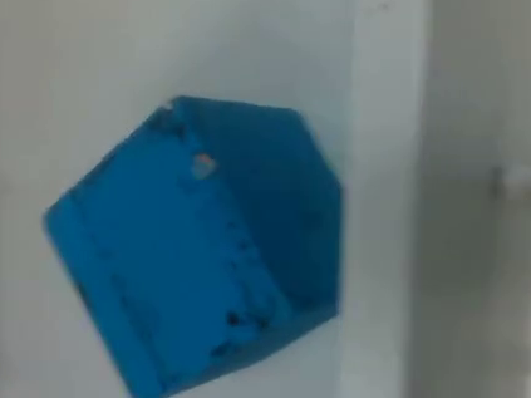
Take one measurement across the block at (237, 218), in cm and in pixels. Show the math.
Actual size ≈ 7.0 cm
Opposite edges: (82, 298), (332, 170)
Size in the image = √((332 - 82)² + (298 - 170)²) = 281 px
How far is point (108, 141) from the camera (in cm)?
26.0
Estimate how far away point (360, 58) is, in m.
0.127
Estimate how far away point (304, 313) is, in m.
0.158
